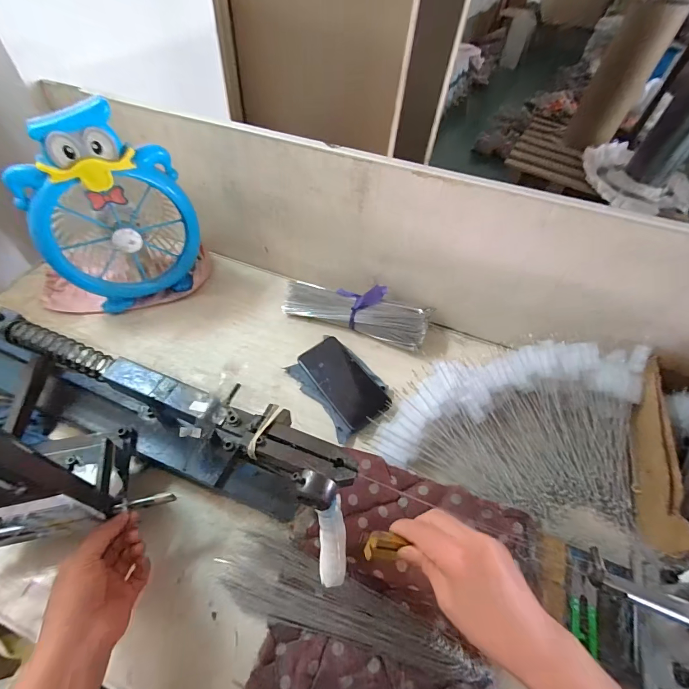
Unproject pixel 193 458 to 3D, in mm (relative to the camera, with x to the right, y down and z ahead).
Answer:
(-192, 144, 450)

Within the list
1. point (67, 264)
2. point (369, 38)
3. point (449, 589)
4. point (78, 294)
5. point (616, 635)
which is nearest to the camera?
point (449, 589)

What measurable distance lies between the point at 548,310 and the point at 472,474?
0.293 m

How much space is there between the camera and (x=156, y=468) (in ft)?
1.606

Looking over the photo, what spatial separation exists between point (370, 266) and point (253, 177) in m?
0.249

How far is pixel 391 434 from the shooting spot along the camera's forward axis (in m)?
0.495

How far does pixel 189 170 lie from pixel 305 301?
1.026 feet

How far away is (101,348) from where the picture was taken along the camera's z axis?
596 mm

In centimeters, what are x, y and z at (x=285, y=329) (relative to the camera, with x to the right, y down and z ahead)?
(-10.8, -2.8, 65.1)

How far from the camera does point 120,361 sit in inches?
15.87

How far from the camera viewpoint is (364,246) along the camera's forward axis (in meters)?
0.626

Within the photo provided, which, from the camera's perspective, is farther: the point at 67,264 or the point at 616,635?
the point at 67,264

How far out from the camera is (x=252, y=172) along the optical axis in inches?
23.25

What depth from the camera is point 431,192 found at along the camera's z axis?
1.683 ft

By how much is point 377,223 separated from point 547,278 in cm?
28.0

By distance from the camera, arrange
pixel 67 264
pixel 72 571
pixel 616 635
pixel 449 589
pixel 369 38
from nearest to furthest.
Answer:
pixel 449 589 < pixel 72 571 < pixel 616 635 < pixel 67 264 < pixel 369 38

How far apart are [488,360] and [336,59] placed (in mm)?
1143

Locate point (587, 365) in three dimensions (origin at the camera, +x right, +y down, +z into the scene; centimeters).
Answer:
(36.5, 3.2, 53.5)

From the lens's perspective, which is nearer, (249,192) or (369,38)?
(249,192)

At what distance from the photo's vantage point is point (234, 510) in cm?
45.9

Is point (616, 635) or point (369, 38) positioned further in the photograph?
point (369, 38)

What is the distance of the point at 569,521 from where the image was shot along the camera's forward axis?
1.575 ft

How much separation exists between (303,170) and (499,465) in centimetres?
52.3
